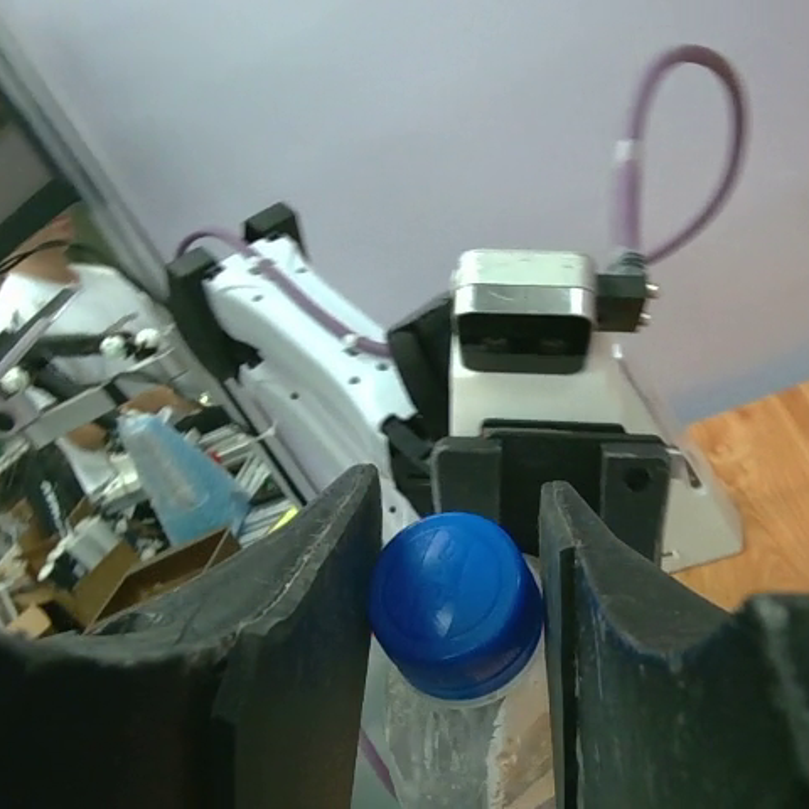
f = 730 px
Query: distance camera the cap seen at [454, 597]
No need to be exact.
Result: roughly 0.12 metres
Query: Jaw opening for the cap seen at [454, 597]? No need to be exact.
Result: roughly 0.03 metres
